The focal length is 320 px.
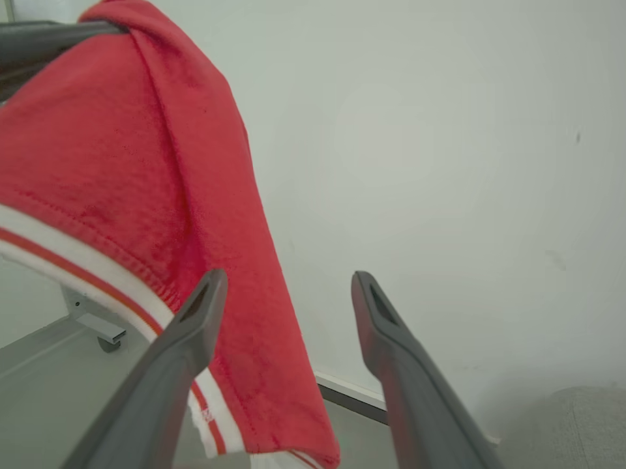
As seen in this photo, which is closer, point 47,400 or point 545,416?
point 545,416

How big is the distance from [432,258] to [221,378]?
46.2 centimetres

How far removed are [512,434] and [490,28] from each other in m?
0.53

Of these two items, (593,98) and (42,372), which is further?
(42,372)

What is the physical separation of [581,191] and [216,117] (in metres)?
0.48

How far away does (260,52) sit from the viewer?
0.56 m

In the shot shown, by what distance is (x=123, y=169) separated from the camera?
0.419ft

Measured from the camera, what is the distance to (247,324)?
0.473 ft

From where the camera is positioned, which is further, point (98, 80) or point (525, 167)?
point (525, 167)

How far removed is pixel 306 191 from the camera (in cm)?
59.4

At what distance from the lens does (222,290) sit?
0.335ft

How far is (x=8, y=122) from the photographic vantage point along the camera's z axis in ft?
0.33

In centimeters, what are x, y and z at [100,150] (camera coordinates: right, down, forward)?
(-8.4, -3.4, 12.2)

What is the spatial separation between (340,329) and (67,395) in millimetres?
661

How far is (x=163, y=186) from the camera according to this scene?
13.8 cm

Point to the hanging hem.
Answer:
(69, 250)

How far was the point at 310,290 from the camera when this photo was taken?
0.66 meters

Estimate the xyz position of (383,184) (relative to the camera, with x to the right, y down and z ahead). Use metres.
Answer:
(0.112, -0.080, 0.533)
